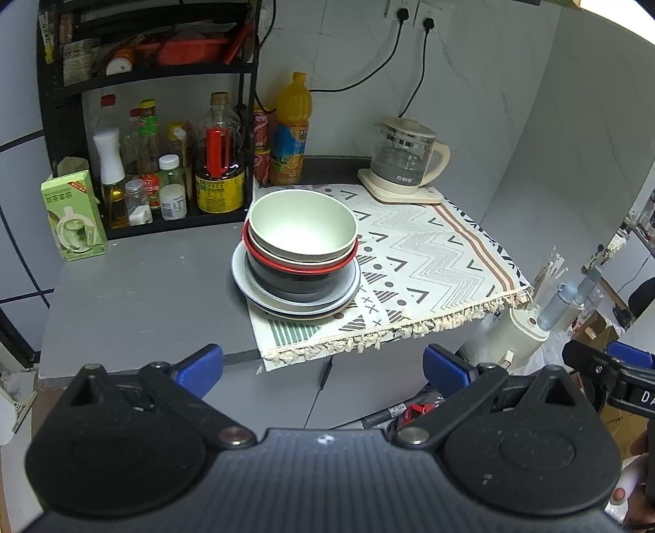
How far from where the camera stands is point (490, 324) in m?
1.172

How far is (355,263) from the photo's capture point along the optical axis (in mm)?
510

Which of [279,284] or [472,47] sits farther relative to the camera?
[472,47]

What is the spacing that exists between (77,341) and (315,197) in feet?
1.472

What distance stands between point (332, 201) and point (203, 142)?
271mm

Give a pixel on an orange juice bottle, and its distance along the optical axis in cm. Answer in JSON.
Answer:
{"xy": [291, 131], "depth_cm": 64.5}

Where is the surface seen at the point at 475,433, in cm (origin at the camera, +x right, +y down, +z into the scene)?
(3.4, 3.6, 5.7)

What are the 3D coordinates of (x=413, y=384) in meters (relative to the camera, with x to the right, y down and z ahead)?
(0.288, 0.357, 0.916)

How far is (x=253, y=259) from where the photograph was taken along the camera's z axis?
0.416 meters

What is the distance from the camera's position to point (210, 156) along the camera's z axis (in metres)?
0.503

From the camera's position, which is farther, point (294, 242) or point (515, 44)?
point (515, 44)

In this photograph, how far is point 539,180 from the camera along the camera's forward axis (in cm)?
102.4

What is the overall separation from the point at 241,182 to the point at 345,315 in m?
0.330

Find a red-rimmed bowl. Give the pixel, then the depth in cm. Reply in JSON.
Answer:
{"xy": [299, 282], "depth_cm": 41.3}

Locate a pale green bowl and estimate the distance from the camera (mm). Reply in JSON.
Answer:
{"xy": [303, 228], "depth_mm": 487}

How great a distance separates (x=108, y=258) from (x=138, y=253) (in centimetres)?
6.7

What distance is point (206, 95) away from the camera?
574 mm

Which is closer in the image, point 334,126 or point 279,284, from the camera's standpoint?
point 279,284

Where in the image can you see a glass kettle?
[403,160]

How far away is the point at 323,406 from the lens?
0.737 metres

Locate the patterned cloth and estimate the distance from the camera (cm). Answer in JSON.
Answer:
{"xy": [430, 263], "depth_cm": 62.3}

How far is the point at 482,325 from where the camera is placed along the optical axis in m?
1.185

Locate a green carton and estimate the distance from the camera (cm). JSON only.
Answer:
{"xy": [74, 217], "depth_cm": 40.4}
